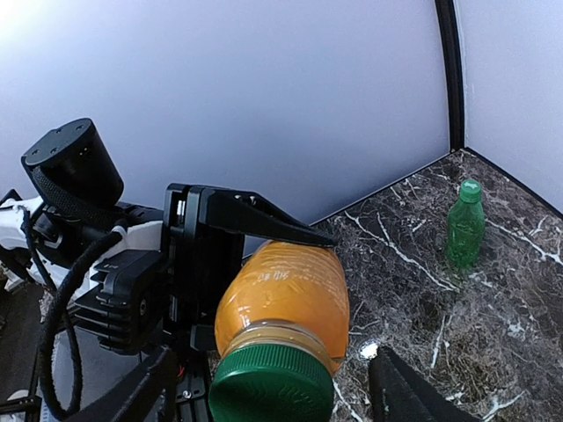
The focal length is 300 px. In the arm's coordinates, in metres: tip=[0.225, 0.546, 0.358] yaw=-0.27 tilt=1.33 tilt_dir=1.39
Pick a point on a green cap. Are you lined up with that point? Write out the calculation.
Green cap: pixel (273, 382)
Spot straight below the gripper: (274, 364)
Error right in the picture ≈ 0.003 m
Error up in the picture ≈ -0.011 m
Picture right, in the arm's axes = (cos(yaw), sin(yaw)) = (cos(-0.27), sin(-0.27)) = (0.964, -0.267)
Picture up, in the arm's axes = (-sin(yaw), cos(yaw)) = (0.267, 0.964)
Move = error right · picture right + error up · picture up = 0.003 · (0.964, -0.267) + (-0.011) · (0.267, 0.964) = (0.000, -0.011) m
New position = tip + move = (0.225, 0.546) + (0.000, -0.011) = (0.225, 0.535) m
Distance to move = √(0.000² + (-0.011)²) = 0.011 m
Lined up (within 0.02 m)? 0.011 < 0.02, so yes
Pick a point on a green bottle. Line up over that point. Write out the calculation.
Green bottle: pixel (466, 217)
Spot straight below the gripper: (274, 364)
Error right in the picture ≈ 0.206 m
Error up in the picture ≈ 0.233 m
Picture right, in the arm's axes = (cos(yaw), sin(yaw)) = (cos(-0.27), sin(-0.27)) = (0.964, -0.267)
Picture up, in the arm's axes = (-sin(yaw), cos(yaw)) = (0.267, 0.964)
Move = error right · picture right + error up · picture up = 0.206 · (0.964, -0.267) + 0.233 · (0.267, 0.964) = (0.261, 0.170) m
New position = tip + move = (0.225, 0.546) + (0.261, 0.170) = (0.486, 0.716) m
Distance to move = √(0.261² + 0.170²) = 0.311 m
Lined up before moving (within 0.02 m)? 0.311 ≥ 0.02, so no
